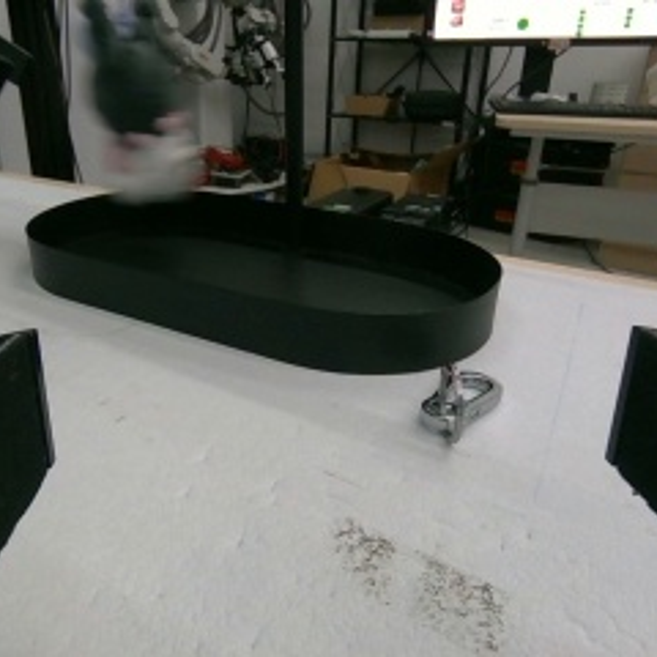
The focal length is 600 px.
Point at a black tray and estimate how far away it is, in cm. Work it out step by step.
Location: (340, 294)
Endpoints: (31, 243), (490, 317)
Span in the image = sqrt((490 - 31)^2 + (317 - 243)^2) = 465 px
Actual span ≈ 25.0 cm
Distance from the camera = focal length * actual span / span in the image = 600 * 25.0 / 465 = 32.3 cm
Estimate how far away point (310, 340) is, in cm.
26.6
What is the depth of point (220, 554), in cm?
16.9
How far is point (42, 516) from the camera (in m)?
0.183
